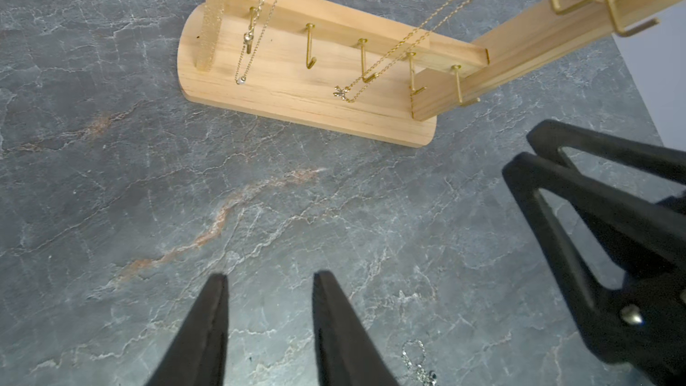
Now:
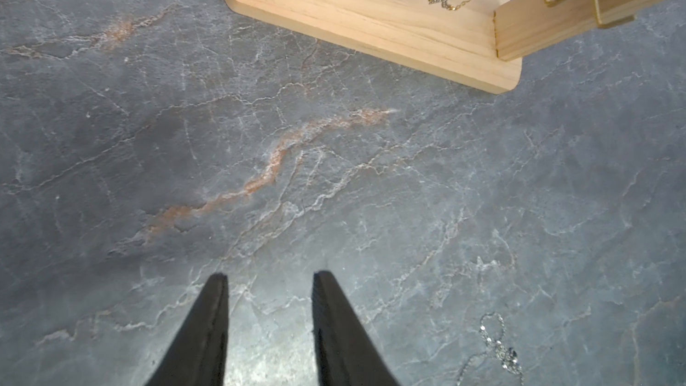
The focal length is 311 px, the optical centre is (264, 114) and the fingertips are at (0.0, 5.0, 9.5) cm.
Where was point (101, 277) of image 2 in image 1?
[81, 317]
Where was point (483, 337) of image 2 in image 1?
[405, 361]
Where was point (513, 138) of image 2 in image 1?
[433, 185]
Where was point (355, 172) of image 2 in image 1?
[288, 223]
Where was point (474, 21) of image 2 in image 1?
[390, 89]
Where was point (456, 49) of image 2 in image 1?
[374, 115]
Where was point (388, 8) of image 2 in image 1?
[314, 87]
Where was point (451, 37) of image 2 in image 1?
[370, 105]
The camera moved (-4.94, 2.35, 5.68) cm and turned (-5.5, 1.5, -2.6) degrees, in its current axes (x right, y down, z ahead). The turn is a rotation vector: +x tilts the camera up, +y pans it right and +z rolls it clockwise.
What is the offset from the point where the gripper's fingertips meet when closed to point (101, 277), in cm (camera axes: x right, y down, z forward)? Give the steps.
In image 1: (81, 317)
Lens distortion: small
Corrected for the turn = (81, 317) rotated by (5.5, -1.5, 2.6) degrees = (72, 271)
Disparity in x = 72 - 101 = -29 px
Pixels from centre = 72 - 264 = -192 px
Depth = (focal length * move right - pixels from centre * move ahead) / disparity = (311 * (-4.94) - (-192) * 5.68) / (-29) = (-1536.34 - (-1090.56)) / (-29) = -445.78 / (-29) = 15.4 cm
Right of the camera ~ -8.1 cm
Down from the camera ~ 7.6 cm
Offset = (right, down, depth) - fingertips = (-8.1, 7.6, 15.4) - (0.0, 5.0, 9.5) = (-8.1, 2.6, 5.9) cm
Is that point where the fingertips would close? no
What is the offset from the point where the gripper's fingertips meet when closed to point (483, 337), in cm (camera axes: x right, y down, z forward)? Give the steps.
In image 1: (405, 361)
Lens distortion: small
Corrected for the turn = (405, 361) rotated by (5.5, -1.5, 2.6) degrees = (376, 319)
Disparity in x = 376 - 483 = -107 px
Pixels from centre = 376 - 264 = 112 px
Depth = (focal length * move right - pixels from centre * move ahead) / disparity = (311 * (-4.94) - 112 * 5.68) / (-107) = (-1536.34 - 636.16) / (-107) = -2172.5 / (-107) = 20.3 cm
Right of the camera ~ 14.3 cm
Down from the camera ~ 13.7 cm
Offset = (right, down, depth) - fingertips = (14.3, 13.7, 20.3) - (0.0, 5.0, 9.5) = (14.3, 8.7, 10.8) cm
Is that point where the fingertips would close? no
